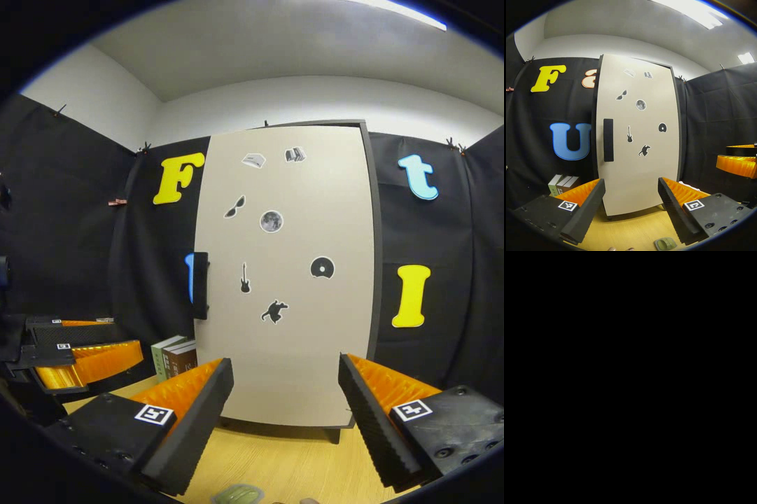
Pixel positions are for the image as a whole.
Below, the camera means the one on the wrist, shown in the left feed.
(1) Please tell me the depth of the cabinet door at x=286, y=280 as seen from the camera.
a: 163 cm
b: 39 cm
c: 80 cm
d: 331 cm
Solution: b
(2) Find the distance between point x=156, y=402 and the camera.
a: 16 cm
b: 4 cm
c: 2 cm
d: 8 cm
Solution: d
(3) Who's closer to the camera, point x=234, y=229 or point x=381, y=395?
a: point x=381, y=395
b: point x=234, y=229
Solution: a
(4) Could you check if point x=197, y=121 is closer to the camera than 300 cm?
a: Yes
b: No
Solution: a
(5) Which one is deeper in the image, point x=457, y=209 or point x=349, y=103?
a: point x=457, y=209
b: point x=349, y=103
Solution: b
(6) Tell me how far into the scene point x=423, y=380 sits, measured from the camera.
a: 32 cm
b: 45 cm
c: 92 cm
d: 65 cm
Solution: d
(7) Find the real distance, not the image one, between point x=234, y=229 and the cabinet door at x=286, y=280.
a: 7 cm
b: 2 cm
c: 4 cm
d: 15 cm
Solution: d
